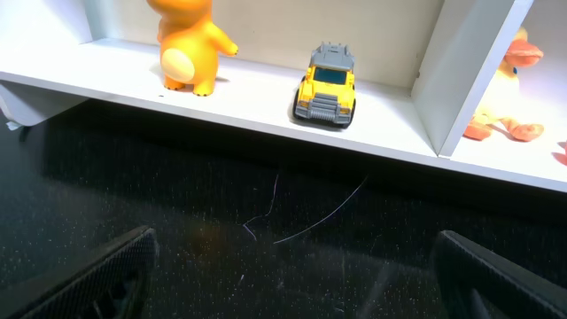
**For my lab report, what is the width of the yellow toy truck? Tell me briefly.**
Close to 52 millimetres.

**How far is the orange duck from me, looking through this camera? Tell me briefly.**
About 304 millimetres from the camera.

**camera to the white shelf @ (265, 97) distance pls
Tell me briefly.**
The white shelf sits about 354 millimetres away.

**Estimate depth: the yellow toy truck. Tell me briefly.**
The depth is 287 millimetres.

